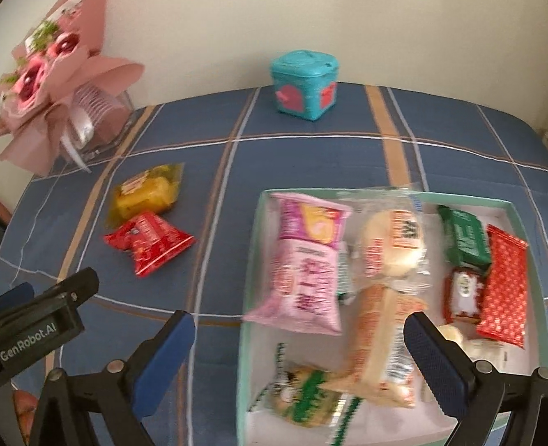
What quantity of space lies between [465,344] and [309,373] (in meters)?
0.133

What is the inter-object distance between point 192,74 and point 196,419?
520 mm

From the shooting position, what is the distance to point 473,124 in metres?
0.316

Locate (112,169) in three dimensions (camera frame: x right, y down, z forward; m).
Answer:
(-0.271, -0.092, 0.353)

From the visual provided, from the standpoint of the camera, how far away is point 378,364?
0.421ft

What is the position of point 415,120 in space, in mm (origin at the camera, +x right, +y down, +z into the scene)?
(212, -161, 322)

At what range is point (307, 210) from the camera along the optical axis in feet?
0.586

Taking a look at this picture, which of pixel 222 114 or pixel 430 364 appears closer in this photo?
pixel 430 364

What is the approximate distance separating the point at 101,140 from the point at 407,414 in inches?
23.17

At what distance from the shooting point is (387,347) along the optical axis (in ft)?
0.443

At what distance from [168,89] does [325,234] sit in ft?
1.503

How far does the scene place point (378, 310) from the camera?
0.525 feet

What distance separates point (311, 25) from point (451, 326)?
447 mm

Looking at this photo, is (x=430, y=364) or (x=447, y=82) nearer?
(x=430, y=364)

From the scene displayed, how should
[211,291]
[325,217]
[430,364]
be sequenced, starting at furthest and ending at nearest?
[211,291], [325,217], [430,364]

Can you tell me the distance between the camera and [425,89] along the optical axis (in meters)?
0.368

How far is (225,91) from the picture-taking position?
1.420 feet

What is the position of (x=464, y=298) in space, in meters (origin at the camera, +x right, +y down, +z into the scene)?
(0.159, 0.061, 0.160)

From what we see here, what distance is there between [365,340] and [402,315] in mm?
33

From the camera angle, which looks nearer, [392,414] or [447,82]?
[392,414]

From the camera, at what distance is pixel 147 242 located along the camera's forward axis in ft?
0.724

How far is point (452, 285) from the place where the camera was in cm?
17.3

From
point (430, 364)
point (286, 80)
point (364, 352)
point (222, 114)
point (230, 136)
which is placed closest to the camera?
point (430, 364)
